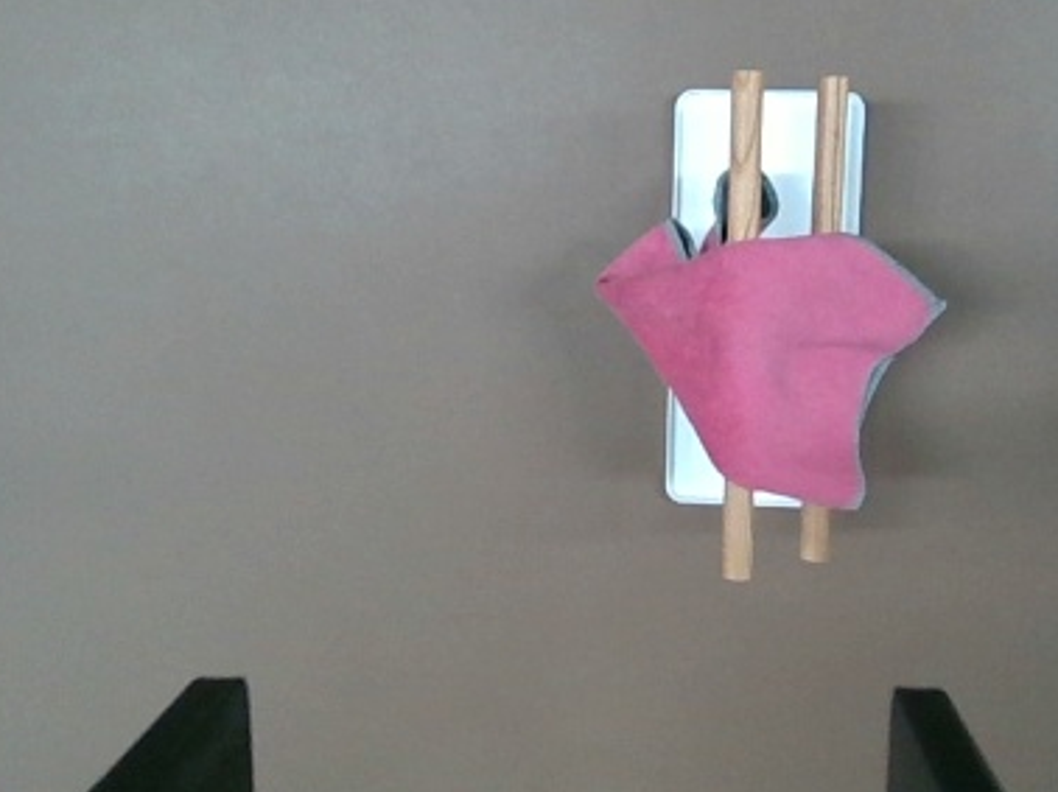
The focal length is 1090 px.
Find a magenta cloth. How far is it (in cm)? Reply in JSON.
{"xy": [773, 340], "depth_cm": 51.4}
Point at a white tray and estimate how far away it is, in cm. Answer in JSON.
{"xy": [703, 110], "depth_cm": 60.5}
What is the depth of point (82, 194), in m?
0.648
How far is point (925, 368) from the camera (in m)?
0.637
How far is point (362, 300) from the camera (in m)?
0.649
